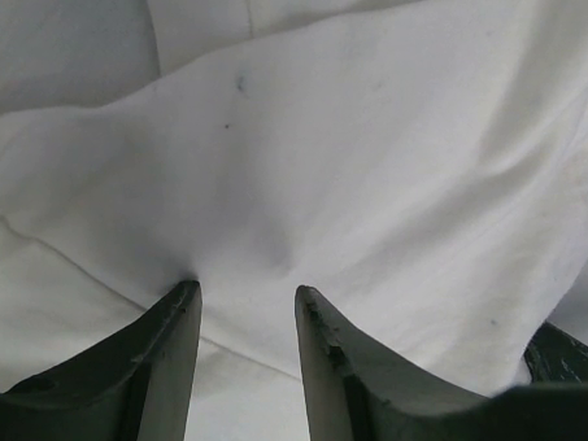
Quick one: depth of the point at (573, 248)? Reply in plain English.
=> From where the picture was taken, the point at (573, 248) is about 21.5 cm away.
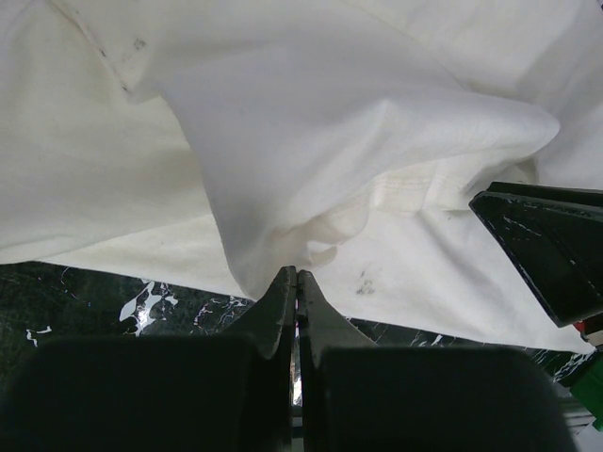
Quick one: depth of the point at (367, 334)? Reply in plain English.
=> From where the picture was taken, the point at (367, 334) is about 29.5 cm away.
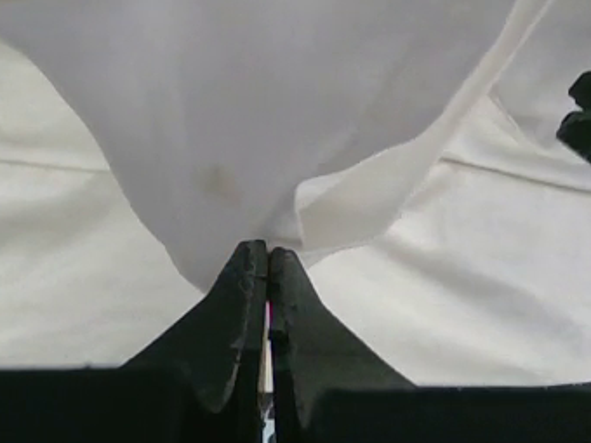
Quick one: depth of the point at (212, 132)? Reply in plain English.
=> From where the picture was taken, the point at (212, 132) is about 17.5 cm away.
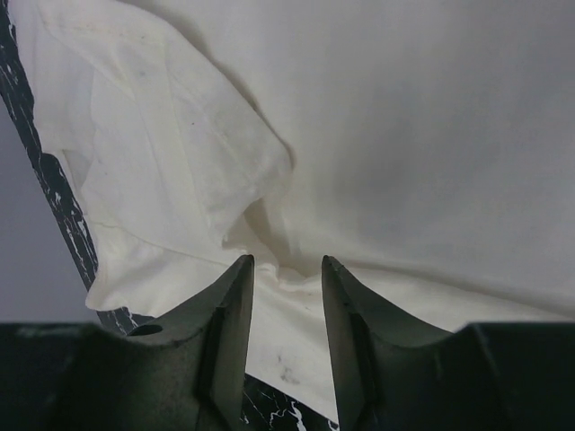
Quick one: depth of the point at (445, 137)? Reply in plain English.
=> From where the picture was taken, the point at (445, 137) is about 12.3 cm away.
